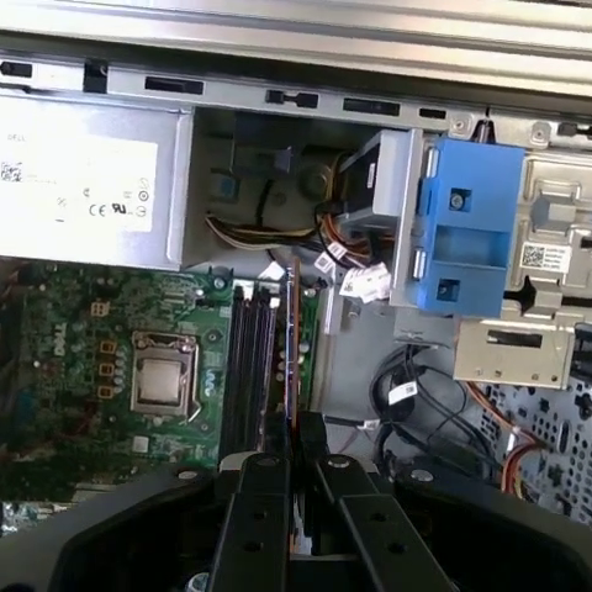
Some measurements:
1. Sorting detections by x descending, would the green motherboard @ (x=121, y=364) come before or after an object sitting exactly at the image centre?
after
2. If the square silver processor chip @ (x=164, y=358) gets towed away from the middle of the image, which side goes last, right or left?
right
